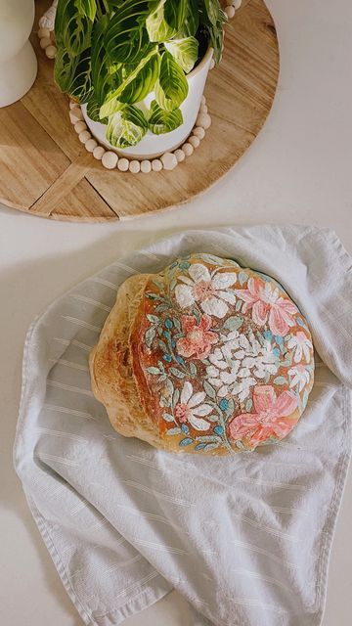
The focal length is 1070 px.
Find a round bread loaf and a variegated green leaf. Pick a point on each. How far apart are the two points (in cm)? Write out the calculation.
Round bread loaf: pixel (203, 359), depth ≈ 108.0 cm
Variegated green leaf: pixel (135, 84), depth ≈ 101.9 cm
Gap across the image ≈ 27.3 cm
Depth gap = 108.0 − 101.9 = 6.1 cm
Straight-line distance = √(gap across the image² + depth gap²) = √(27.3² + 6.1²) = 28.0 cm
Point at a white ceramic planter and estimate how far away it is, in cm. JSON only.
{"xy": [167, 139], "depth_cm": 117.8}
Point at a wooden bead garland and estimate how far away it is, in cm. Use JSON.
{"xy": [145, 163], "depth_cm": 120.8}
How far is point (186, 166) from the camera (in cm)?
122.0
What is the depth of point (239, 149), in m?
1.226
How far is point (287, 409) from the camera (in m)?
1.107
